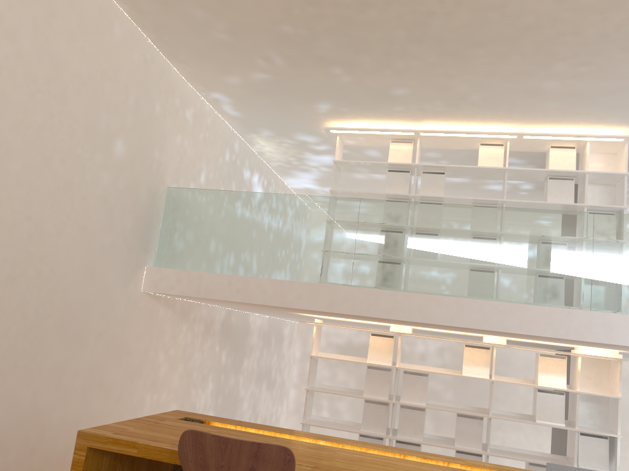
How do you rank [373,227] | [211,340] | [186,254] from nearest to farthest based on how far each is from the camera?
[373,227], [186,254], [211,340]

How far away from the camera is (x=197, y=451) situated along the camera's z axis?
1.77m

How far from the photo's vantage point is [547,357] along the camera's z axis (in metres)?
5.27

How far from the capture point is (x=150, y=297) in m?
5.11

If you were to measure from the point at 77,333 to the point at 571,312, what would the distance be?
3.63 metres

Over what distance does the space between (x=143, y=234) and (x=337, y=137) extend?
239cm

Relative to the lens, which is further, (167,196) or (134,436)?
(167,196)

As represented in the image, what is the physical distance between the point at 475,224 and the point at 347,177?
12.1ft

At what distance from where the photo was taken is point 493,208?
450 cm

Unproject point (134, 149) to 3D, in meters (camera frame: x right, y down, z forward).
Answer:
(-1.50, -0.72, 4.69)

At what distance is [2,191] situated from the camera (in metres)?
3.37

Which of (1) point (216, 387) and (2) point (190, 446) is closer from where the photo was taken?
(2) point (190, 446)

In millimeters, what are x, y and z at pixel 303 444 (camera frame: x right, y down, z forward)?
(-46, 837, 2249)

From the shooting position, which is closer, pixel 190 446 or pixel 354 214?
pixel 190 446

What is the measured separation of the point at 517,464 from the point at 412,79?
6721 mm

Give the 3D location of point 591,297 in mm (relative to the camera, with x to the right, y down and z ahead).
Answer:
(2065, 464, 4209)

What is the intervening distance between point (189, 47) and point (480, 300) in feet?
10.5

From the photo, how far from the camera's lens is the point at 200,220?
508cm

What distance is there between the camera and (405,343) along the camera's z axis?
376 inches

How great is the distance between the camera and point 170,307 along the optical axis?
5482mm

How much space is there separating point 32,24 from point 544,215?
12.6 ft

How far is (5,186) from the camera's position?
339cm

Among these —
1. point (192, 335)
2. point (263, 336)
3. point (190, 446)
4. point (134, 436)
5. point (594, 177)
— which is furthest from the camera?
point (263, 336)
